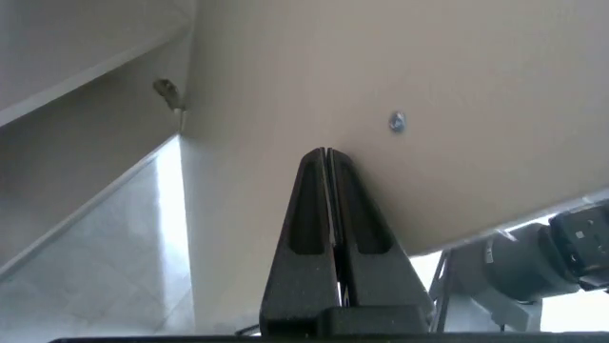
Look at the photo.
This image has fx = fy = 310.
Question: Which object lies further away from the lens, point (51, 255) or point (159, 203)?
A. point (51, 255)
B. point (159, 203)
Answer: B.

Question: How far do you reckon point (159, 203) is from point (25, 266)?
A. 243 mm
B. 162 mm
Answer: A.

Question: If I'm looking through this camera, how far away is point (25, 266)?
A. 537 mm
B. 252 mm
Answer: A.

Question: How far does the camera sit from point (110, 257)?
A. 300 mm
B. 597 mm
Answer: B.

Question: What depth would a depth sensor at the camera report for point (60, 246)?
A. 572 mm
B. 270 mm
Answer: A.

